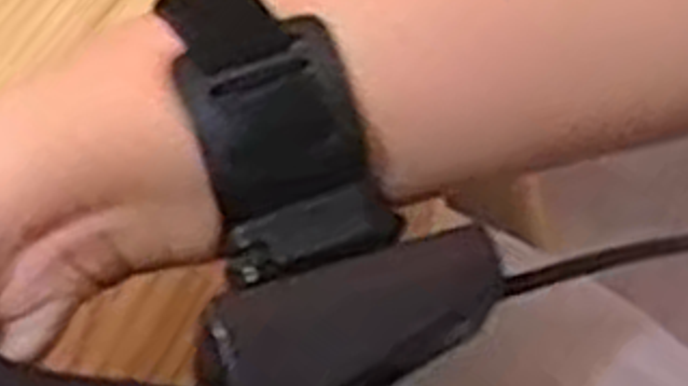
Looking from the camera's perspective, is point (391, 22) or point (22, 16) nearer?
point (391, 22)

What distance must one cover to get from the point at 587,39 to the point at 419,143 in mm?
47

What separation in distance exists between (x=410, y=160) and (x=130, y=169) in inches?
2.49

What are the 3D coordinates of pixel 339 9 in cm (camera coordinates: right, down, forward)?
(-0.1, -4.1, 33.3)

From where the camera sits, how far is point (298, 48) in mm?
326

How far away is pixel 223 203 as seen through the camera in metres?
0.331

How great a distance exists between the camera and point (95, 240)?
0.338 metres

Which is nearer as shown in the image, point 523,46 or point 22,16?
point 523,46

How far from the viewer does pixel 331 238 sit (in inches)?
13.32

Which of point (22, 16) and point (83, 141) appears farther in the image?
point (22, 16)

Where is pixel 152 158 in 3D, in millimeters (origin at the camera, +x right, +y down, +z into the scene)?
(-41, -7, 324)

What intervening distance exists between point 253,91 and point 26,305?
0.222 feet

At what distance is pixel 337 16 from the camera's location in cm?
33.3

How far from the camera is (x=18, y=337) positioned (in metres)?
0.338

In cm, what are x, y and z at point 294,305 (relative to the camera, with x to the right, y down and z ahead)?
(-1.1, 2.5, 33.5)

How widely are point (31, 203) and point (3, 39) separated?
0.149 m

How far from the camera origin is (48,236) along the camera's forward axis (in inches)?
12.98

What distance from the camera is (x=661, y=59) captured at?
349 mm

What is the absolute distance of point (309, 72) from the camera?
325 mm
